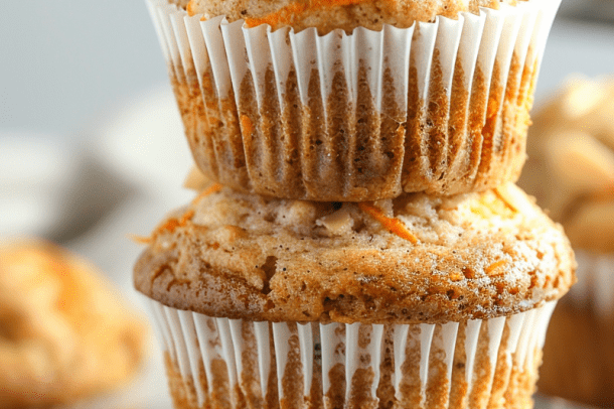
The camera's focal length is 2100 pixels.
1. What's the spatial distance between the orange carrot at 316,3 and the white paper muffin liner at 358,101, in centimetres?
1.8 centimetres.
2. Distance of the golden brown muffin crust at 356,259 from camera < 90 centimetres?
Yes.
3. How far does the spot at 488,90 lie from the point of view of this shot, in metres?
0.357 metres.
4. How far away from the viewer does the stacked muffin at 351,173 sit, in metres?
0.353 metres.
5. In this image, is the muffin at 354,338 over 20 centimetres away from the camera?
Yes.
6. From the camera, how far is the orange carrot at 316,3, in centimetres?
34.2 centimetres.
